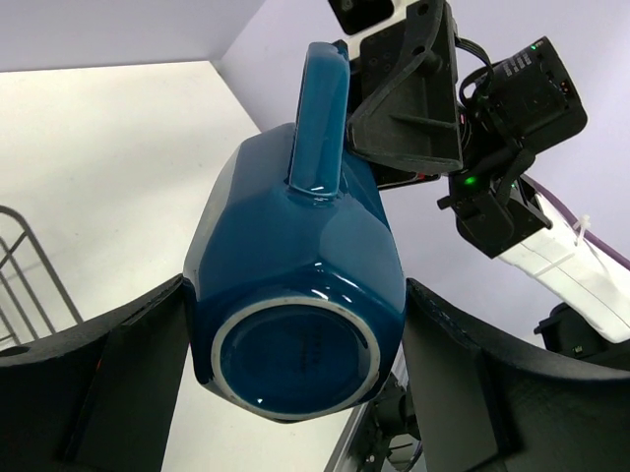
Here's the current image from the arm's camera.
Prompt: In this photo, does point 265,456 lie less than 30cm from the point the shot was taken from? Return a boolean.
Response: False

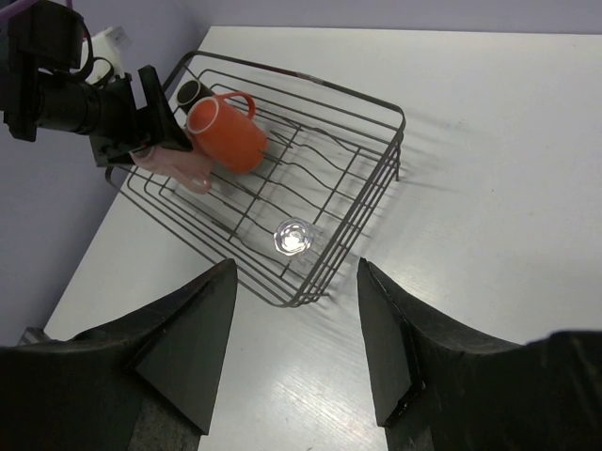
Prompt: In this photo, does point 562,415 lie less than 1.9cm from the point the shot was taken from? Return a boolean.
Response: False

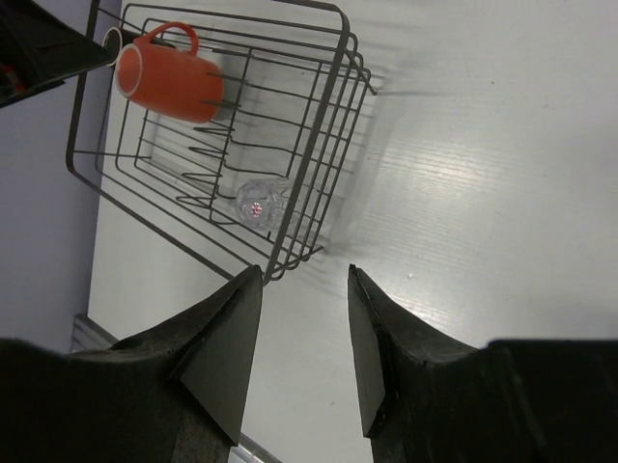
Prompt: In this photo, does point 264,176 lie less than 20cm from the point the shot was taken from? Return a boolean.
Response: False

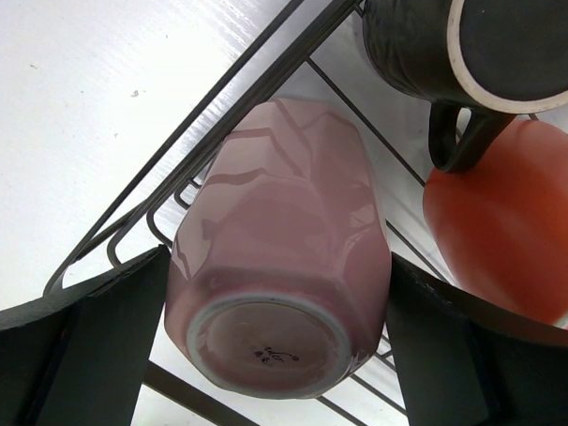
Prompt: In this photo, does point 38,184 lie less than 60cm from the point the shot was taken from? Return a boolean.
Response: True

